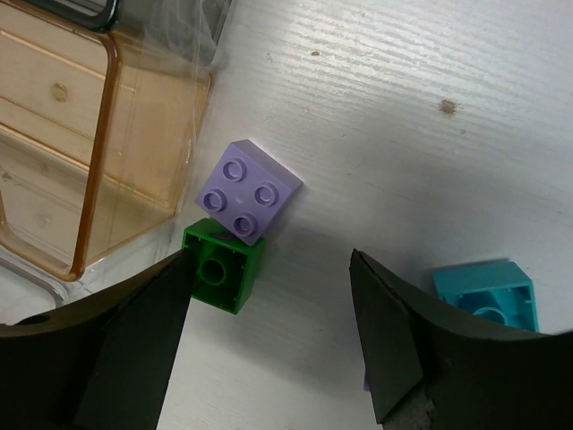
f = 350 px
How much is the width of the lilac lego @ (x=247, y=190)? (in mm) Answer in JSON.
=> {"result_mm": 32}
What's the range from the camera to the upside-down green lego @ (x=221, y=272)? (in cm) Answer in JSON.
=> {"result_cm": 15.6}
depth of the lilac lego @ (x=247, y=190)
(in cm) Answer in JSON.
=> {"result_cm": 14.2}
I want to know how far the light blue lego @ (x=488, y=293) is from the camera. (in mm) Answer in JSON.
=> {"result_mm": 128}
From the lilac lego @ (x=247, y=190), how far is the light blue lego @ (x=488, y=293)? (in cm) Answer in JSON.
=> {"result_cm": 9.9}
